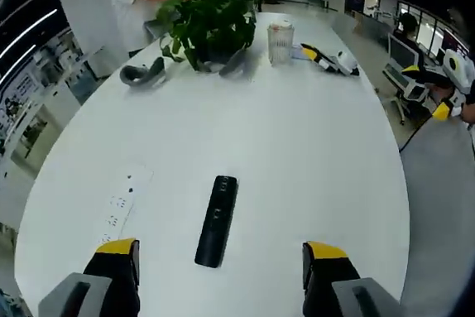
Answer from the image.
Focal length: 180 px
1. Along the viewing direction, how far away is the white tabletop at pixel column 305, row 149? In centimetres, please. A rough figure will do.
Approx. 31 cm
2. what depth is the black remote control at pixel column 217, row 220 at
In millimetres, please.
Approx. 259 mm
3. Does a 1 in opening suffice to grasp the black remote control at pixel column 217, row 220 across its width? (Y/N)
N
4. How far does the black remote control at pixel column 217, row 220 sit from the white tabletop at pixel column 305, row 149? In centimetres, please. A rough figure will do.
Approx. 21 cm
